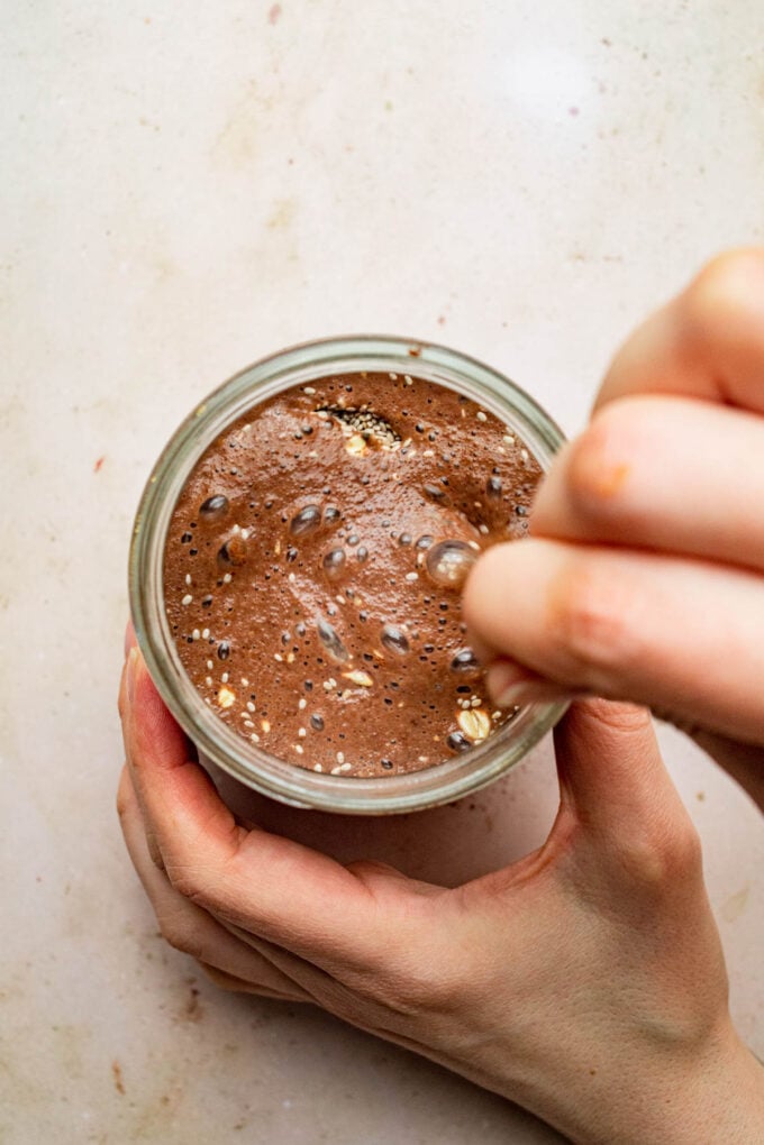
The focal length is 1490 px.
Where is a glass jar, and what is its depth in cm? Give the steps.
Position in the image: (151, 604)
Endpoints: (301, 806), (336, 339)
Apparent span = sqrt((336 - 301)^2 + (806 - 339)^2) = 468 px
Actual span ≈ 9.8 cm
Distance = focal length * actual span / apparent span = 1490 * 9.8 / 468 = 31.2 cm
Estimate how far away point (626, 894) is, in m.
0.33
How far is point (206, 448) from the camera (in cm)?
31.6
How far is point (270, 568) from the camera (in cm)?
31.3
